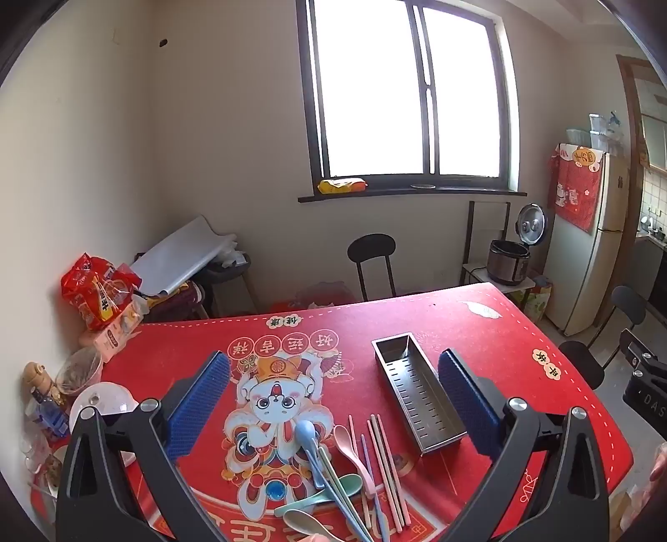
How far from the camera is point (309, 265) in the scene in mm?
1463

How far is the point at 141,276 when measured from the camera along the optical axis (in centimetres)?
84.7

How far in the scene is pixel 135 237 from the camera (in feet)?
3.09

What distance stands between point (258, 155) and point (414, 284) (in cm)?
122.3

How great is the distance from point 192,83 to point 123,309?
1172 millimetres

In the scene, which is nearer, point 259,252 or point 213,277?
point 213,277

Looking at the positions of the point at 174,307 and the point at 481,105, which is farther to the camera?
the point at 481,105

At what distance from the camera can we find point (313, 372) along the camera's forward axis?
544mm

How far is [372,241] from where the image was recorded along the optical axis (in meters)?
1.17

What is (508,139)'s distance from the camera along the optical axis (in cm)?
132.3

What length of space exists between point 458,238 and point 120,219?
1871 mm

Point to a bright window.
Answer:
[411,89]

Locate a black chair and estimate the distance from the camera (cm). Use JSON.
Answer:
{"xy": [372, 247], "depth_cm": 117.7}

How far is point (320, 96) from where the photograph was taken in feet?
3.68

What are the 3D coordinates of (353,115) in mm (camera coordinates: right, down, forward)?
(125, -905, 1227)

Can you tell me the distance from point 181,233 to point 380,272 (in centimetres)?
114.0

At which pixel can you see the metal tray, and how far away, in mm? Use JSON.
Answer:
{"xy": [421, 400], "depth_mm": 443}

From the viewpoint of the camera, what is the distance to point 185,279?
899 mm

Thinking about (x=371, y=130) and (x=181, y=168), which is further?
(x=371, y=130)

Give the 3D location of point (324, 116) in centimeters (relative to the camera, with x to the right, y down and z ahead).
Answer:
(-3.5, -87.7, 120.0)
